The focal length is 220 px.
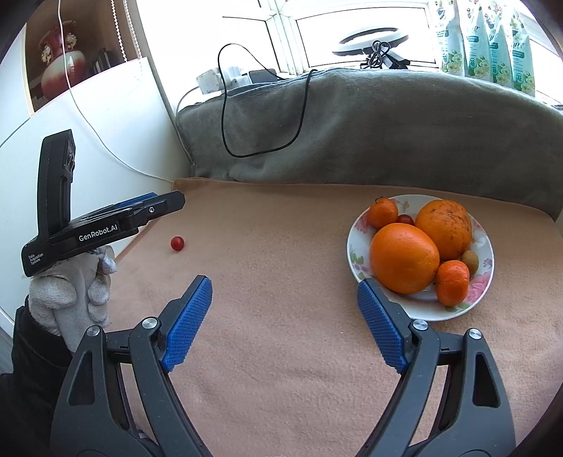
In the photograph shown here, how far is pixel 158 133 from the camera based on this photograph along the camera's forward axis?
16.83 inches

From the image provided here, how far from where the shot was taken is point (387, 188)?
1.006 ft

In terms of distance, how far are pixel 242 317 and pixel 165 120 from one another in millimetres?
478

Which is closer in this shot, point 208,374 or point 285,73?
point 208,374

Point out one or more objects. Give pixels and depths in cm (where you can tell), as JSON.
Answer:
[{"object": "flowered white plate", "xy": [356, 261], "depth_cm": 21.3}, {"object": "small brownish fruit", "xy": [470, 261]}, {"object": "black cable", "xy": [222, 126]}, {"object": "grey blanket", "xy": [387, 134], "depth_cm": 24.7}, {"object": "loose red cherry tomato", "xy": [177, 243], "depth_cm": 34.5}]

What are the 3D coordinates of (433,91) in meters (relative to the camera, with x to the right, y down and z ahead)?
(0.186, -0.160, 0.182)

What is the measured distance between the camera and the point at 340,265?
245 millimetres

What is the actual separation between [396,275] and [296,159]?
0.774 ft

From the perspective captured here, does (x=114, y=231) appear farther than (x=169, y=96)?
No

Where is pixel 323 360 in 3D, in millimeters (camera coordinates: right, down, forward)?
(37, 125, 164)

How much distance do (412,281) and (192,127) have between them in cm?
48.7

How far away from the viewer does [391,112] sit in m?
0.226

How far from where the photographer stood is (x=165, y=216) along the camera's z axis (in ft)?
1.497

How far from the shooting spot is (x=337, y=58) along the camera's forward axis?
0.798 meters

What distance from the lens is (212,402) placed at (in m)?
0.146

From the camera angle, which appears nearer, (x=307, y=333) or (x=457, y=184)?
(x=307, y=333)

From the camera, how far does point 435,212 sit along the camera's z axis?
0.611 ft

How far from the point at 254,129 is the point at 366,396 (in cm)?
38.8
